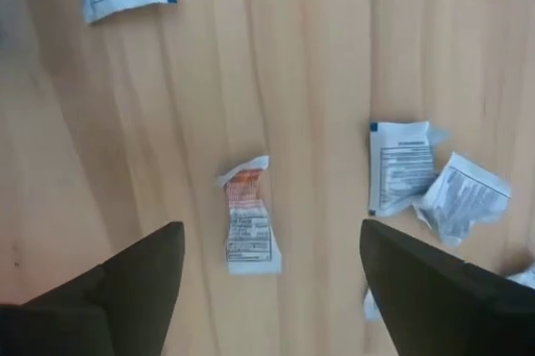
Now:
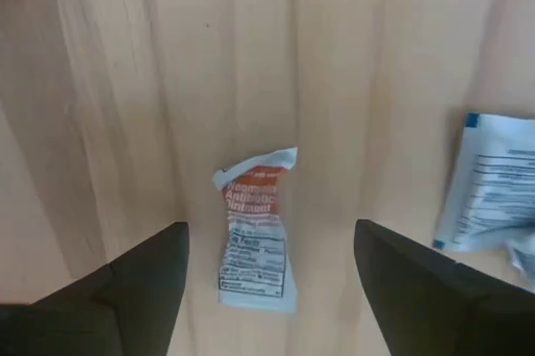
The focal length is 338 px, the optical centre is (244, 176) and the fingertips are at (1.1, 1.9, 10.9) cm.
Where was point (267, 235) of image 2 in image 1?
[256, 215]
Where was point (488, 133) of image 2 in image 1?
[384, 134]
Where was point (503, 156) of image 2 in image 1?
[396, 147]
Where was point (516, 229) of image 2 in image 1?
[417, 195]
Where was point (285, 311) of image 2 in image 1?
[275, 271]
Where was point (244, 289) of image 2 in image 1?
[244, 258]
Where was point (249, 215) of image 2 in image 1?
[242, 202]
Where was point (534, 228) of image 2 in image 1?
[427, 192]
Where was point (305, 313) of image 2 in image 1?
[289, 270]
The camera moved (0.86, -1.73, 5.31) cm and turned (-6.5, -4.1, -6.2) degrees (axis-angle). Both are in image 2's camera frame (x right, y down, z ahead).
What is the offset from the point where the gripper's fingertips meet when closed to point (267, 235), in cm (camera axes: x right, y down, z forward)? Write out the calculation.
Same point in image 1: (256, 215)
Lens distortion: small
Without the rotation = (256, 215) rotated by (6.5, 4.1, 6.2) degrees = (278, 179)
Disparity in y = 179 − 235 = -56 px
Pixels from centre = 179 − 176 = 3 px
Depth = (focal length × move down − pixels from centre × move ahead) / disparity = (338 × (-1.73) − 3 × 5.31) / (-56) = (-584.74 − 15.93) / (-56) = -600.67 / (-56) = 10.7 cm
Right of the camera = (x − centre x) × depth / focal length = (267 − 244) × 10.7 / 338 = 0.7 cm
Down from the camera = (y − centre y) × depth / focal length = (235 − 176) × 10.7 / 338 = 1.9 cm
From the fingertips = (right, down, depth) − fingertips = (0.7, 1.9, 10.7) − (1.1, 1.9, 10.9) = (-0.4, 0.0, -0.2) cm
Between the fingers? yes
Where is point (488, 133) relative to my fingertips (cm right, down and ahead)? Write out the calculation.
Same point in image 1: (384, 134)
Lens distortion: small
Without the rotation = (384, 134) rotated by (6.5, 4.1, 6.2) degrees = (422, 110)
Disparity in x = 422 − 488 = -66 px
Pixels from centre = 422 − 244 = 178 px
Depth = (focal length × move right − pixels from centre × move ahead) / disparity = (338 × 0.86 − 178 × 5.31) / (-66) = (290.68 − 945.18) / (-66) = -654.5 / (-66) = 9.9 cm
Right of the camera = (x − centre x) × depth / focal length = (488 − 244) × 9.9 / 338 = 7.1 cm
Down from the camera = (y − centre y) × depth / focal length = (133 − 176) × 9.9 / 338 = -1.3 cm
From the fingertips = (right, down, depth) − fingertips = (7.1, -1.3, 9.9) − (1.1, 1.9, 10.9) = (6.0, -3.2, -1.0) cm
Between the fingers? no
